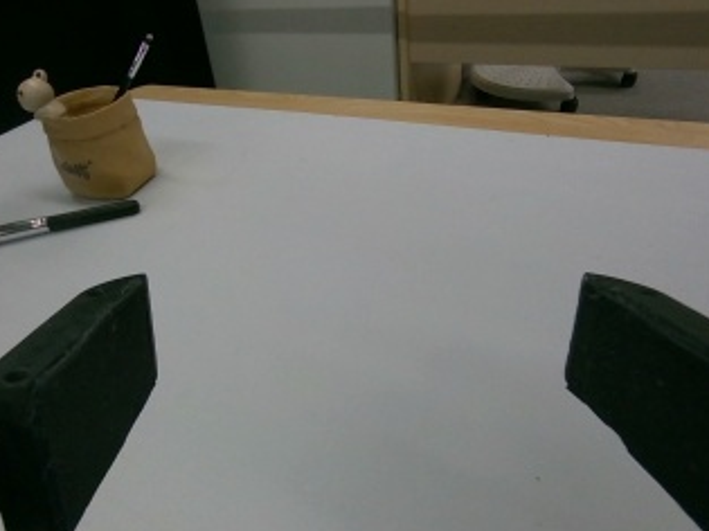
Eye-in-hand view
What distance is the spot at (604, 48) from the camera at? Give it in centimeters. Approximately 129.7 cm.
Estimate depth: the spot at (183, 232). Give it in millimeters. Approximately 357 mm.
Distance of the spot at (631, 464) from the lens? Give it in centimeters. Approximately 19.8 cm.
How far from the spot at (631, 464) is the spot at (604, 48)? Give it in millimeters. Approximately 1375 mm.
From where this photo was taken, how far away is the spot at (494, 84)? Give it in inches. Approximately 72.9 in.
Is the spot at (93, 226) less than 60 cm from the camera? Yes.
